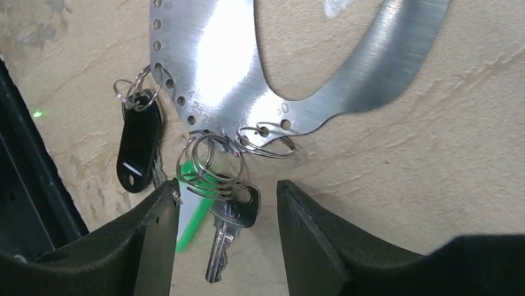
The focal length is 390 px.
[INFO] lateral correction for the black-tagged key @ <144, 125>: left
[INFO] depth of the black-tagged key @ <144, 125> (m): 0.18
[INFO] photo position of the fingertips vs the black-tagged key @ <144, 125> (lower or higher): lower
